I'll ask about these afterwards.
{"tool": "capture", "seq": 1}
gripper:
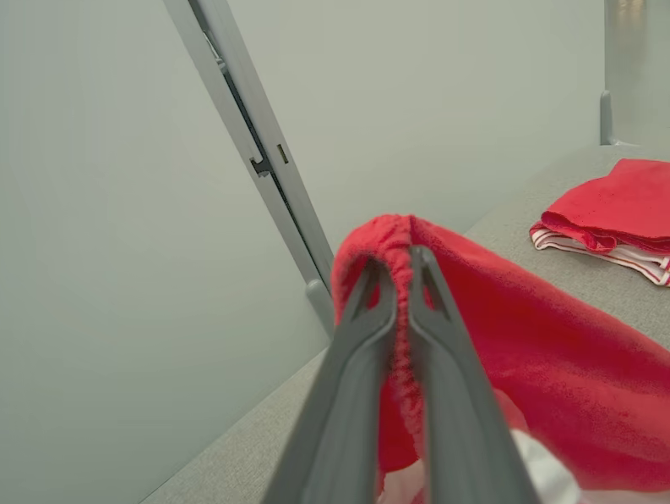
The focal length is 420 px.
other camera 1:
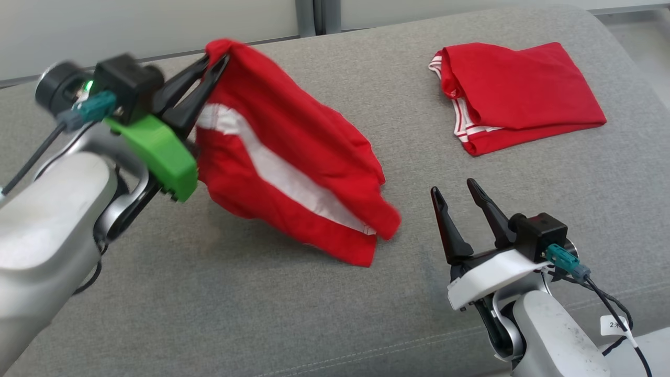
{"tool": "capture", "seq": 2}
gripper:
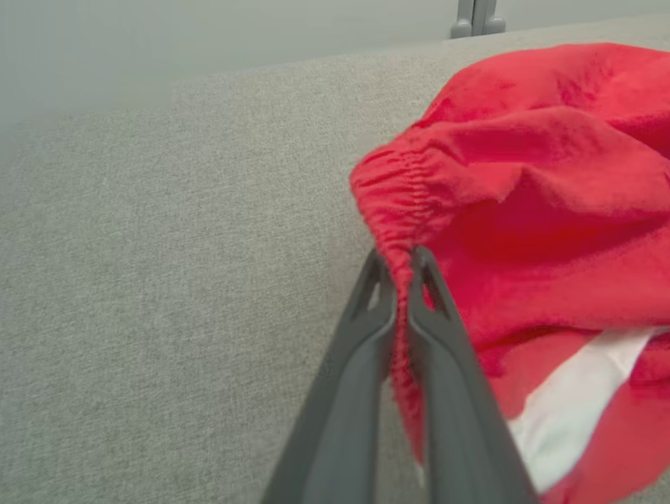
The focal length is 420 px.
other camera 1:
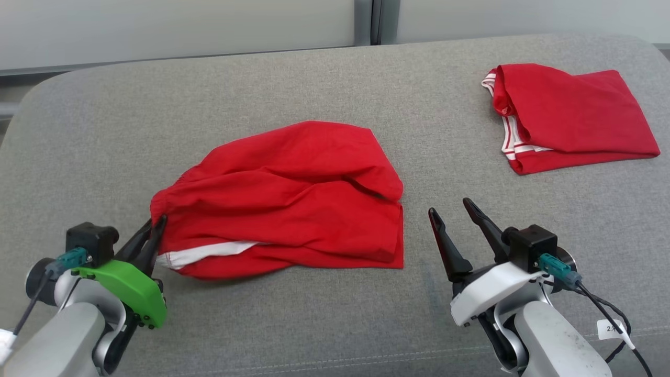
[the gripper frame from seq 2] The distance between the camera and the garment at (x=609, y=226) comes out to 15.7 centimetres.
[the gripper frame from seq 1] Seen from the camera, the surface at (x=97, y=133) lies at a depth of 45.4 centimetres.
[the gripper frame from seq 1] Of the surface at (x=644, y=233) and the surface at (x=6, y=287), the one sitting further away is the surface at (x=6, y=287).
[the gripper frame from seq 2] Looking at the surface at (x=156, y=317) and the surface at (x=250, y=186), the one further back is the surface at (x=250, y=186).
